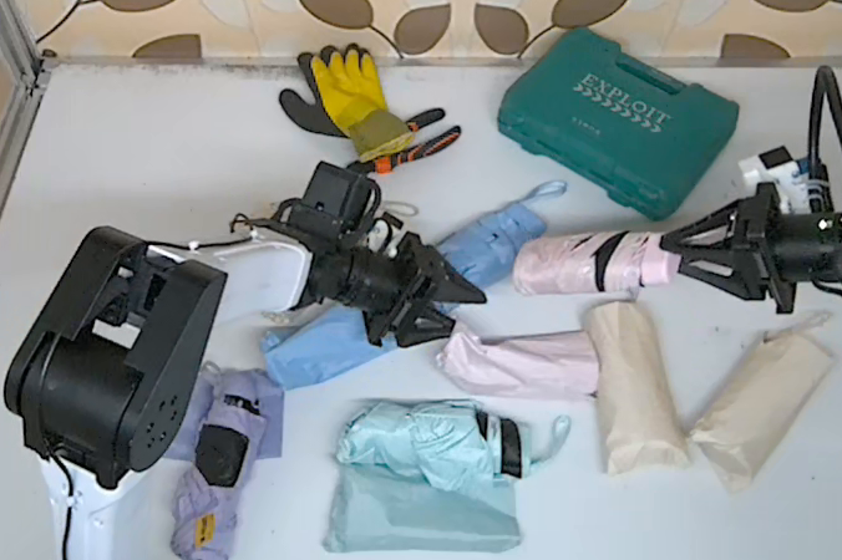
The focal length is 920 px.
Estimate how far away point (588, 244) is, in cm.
86.6
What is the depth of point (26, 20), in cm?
122.1
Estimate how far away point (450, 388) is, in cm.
93.6
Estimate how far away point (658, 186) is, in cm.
104.3
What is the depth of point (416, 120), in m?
1.150
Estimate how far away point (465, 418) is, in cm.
86.7
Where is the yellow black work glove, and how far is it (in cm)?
(343, 96), 115.9 cm
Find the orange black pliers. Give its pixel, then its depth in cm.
(416, 123), 114.7 cm
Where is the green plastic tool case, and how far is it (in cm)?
(578, 103), 112.5 cm
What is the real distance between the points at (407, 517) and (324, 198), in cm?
30.6
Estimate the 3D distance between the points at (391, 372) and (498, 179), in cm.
28.4
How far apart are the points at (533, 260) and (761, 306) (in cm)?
20.9
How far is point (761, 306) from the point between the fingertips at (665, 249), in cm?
9.4
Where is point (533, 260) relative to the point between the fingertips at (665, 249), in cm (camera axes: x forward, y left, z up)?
5.4, 11.2, -1.6
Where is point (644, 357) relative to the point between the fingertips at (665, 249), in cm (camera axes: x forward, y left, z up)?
9.4, -0.5, -11.9
